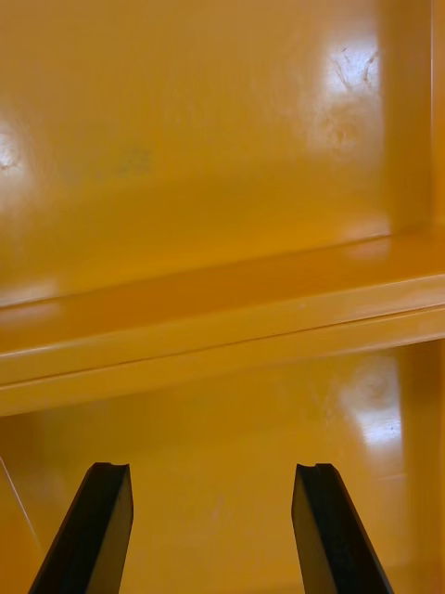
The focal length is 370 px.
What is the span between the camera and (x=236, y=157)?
7.82 inches

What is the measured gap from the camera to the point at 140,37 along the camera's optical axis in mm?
181

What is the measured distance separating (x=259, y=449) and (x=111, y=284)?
149 mm

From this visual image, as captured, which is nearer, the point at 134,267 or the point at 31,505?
the point at 134,267

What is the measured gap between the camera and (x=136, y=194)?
20.2 cm

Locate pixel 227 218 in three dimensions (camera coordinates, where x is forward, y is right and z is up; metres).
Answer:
(0.208, 0.007, 0.044)

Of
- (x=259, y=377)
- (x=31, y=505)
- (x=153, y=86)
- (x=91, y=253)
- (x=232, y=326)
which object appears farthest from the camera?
(x=31, y=505)

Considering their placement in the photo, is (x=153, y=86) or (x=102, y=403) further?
(x=102, y=403)

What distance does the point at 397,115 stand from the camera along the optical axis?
0.195m

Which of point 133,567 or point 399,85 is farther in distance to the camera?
point 133,567

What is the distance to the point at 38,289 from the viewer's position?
8.49 inches

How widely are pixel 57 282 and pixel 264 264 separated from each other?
0.401 ft

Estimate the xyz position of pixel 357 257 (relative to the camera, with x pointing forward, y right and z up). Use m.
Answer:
(0.195, 0.076, 0.021)

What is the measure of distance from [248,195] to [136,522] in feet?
0.798

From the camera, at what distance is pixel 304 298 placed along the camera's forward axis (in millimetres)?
158

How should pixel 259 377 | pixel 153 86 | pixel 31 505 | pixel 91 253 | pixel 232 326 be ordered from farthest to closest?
1. pixel 31 505
2. pixel 259 377
3. pixel 91 253
4. pixel 153 86
5. pixel 232 326

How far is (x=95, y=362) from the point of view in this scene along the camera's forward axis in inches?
6.34

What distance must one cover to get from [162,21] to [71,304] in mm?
152

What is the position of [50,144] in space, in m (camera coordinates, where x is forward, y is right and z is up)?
(0.193, -0.087, 0.081)

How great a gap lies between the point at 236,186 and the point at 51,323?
0.122 m

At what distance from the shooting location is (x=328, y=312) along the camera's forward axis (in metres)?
0.159

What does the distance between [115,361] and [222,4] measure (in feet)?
0.589

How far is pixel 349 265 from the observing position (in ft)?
0.606
